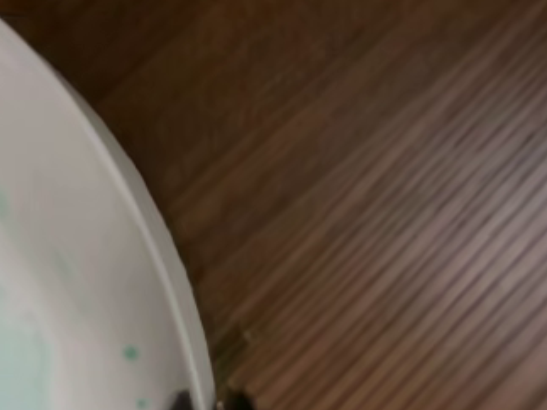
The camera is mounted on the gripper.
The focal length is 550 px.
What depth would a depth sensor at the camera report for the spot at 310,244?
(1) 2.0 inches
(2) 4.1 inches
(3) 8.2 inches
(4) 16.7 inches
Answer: 3
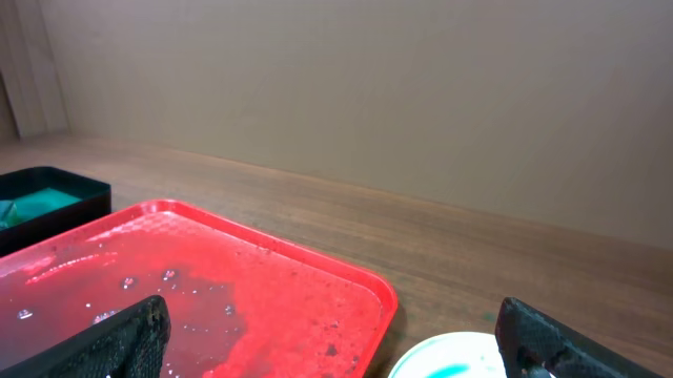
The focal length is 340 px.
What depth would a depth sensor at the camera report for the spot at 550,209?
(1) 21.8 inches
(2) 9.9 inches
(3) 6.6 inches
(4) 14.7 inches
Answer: 1
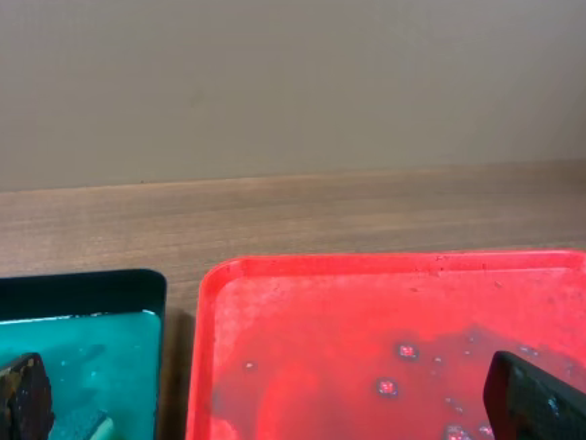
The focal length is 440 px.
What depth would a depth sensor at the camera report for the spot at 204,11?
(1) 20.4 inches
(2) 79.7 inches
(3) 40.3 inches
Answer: 1
